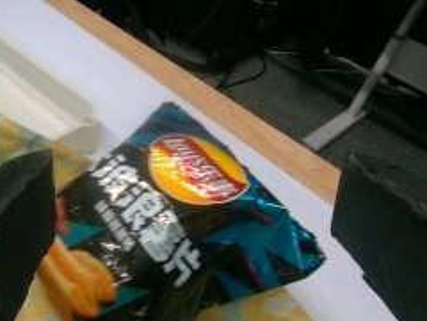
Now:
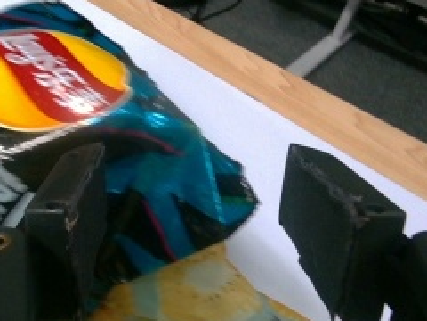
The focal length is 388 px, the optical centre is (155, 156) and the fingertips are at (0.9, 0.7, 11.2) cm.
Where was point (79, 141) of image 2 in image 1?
[216, 211]
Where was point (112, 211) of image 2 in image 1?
[221, 255]
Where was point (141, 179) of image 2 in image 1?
[244, 236]
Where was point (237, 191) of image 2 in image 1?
[312, 251]
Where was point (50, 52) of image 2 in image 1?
[196, 152]
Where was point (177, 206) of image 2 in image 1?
[268, 256]
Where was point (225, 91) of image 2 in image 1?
[271, 170]
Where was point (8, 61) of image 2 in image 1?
[174, 157]
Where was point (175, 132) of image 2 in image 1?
[273, 211]
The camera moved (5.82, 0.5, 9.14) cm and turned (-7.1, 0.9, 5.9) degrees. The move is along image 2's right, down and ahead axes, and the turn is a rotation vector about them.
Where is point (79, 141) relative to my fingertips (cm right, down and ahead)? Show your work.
Same point in image 1: (216, 211)
Lens distortion: small
Without the rotation = (216, 211) rotated by (7.1, -0.9, -5.9) degrees = (212, 156)
Disparity in x = 212 − 79 = 133 px
Pixels from centre = 212 − 155 = 57 px
Depth = (focal length × move right − pixels from centre × move ahead) ÷ disparity = (388 × 5.82 − 57 × 9.14) ÷ 133 = (2258.16 − 520.98) ÷ 133 = 1737.18 ÷ 133 = 13.1 cm
Right of the camera = (x − centre x) × depth ÷ focal length = (79 − 155) × 13.1 ÷ 388 = -2.6 cm
Down from the camera = (y − centre y) × depth ÷ focal length = (141 − 156) × 13.1 ÷ 388 = -0.5 cm
Offset = (right, down, depth) − fingertips = (-2.6, -0.5, 13.1) − (0.9, 0.7, 11.2) = (-3.5, -1.2, 1.9) cm
Between the fingers? no
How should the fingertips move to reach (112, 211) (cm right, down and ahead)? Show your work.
Same point in image 1: (221, 255)
Lens distortion: small
Without the rotation = (221, 255) rotated by (7.1, -0.9, -5.9) degrees = (220, 198)
Disparity in x = 220 − 112 = 108 px
Pixels from centre = 220 − 155 = 65 px
Depth = (focal length × move right − pixels from centre × move ahead) ÷ disparity = (388 × 5.82 − 65 × 9.14) ÷ 108 = (2258.16 − 594.1) ÷ 108 = 1664.06 ÷ 108 = 15.4 cm
Right of the camera = (x − centre x) × depth ÷ focal length = (112 − 155) × 15.4 ÷ 388 = -1.7 cm
Down from the camera = (y − centre y) × depth ÷ focal length = (211 − 156) × 15.4 ÷ 388 = 2.2 cm
Offset = (right, down, depth) − fingertips = (-1.7, 2.2, 15.4) − (0.9, 0.7, 11.2) = (-2.6, 1.5, 4.2) cm
Between the fingers? no
